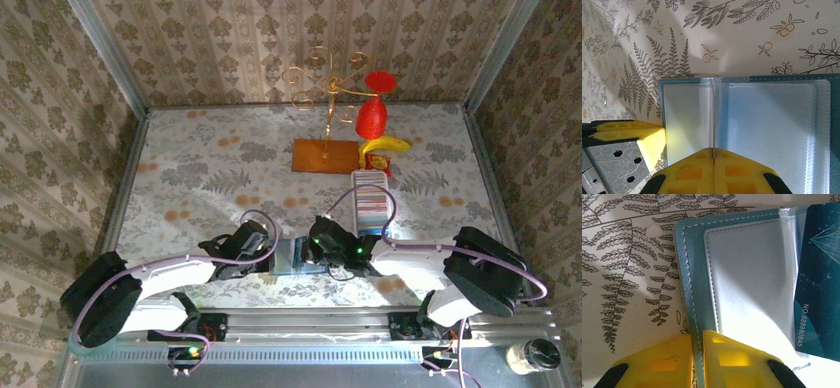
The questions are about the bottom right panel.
> Fingertips: closer than 4 in to the dark teal credit card at pixel (823, 286)?
Yes.
